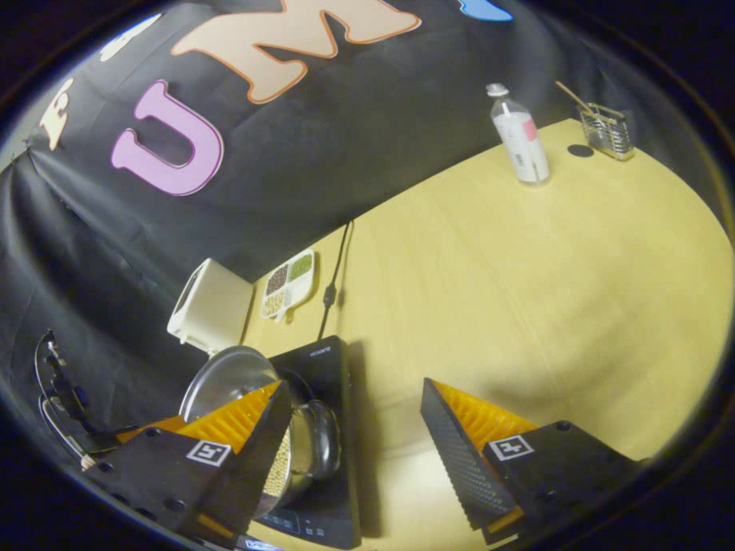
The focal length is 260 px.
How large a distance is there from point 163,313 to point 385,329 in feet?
2.51

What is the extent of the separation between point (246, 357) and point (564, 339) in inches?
13.72

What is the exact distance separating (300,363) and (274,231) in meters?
0.41

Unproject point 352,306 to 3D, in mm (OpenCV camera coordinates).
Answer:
(-23, 53, 389)

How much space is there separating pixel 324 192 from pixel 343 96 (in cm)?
24.5

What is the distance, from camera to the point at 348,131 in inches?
16.85

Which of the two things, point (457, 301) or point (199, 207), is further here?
point (199, 207)

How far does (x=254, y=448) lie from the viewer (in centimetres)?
7.4

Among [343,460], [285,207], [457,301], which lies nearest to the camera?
[343,460]

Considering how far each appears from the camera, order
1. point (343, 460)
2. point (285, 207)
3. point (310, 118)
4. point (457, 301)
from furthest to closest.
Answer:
1. point (285, 207)
2. point (310, 118)
3. point (457, 301)
4. point (343, 460)

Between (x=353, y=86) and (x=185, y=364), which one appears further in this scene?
(x=185, y=364)

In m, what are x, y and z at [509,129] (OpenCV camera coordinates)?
(0.212, -0.244, 0.277)

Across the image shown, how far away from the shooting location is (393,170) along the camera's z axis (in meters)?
0.50

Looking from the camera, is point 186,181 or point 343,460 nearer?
point 343,460

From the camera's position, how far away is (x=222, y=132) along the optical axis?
1.279 ft

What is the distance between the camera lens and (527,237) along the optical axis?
286 mm

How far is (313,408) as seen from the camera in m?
0.19

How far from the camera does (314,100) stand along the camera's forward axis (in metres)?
0.37

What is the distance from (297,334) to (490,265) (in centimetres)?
32.6

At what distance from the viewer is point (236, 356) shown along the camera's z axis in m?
0.28

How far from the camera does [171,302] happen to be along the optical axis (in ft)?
2.23

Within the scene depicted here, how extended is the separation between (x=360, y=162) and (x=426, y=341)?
41.3 centimetres

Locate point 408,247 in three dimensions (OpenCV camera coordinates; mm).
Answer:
(66, -52, 409)
